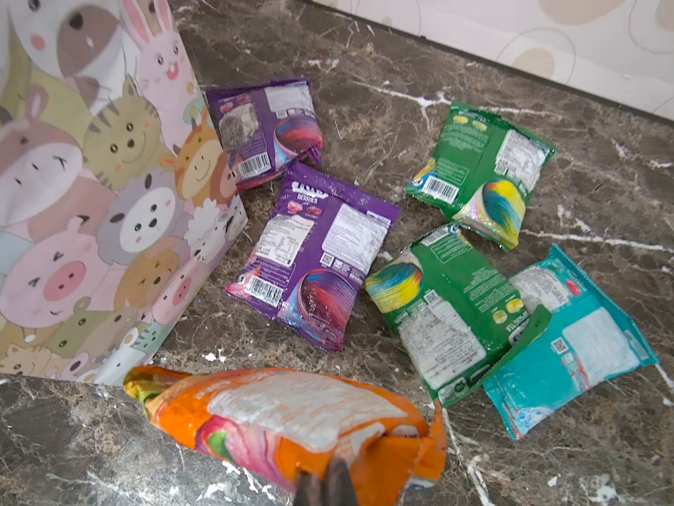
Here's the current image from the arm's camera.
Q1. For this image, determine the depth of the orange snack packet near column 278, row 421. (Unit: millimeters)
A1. approximately 104 millimeters

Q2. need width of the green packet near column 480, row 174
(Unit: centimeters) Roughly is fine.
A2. approximately 12 centimeters

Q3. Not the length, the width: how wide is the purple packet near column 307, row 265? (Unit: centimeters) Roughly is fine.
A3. approximately 12 centimeters

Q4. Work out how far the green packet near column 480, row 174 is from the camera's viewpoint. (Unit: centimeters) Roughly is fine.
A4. approximately 37 centimeters

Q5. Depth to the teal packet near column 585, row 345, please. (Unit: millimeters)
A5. approximately 309 millimeters

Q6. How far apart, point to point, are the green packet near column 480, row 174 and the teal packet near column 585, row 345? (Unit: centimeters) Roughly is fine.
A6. approximately 19 centimeters

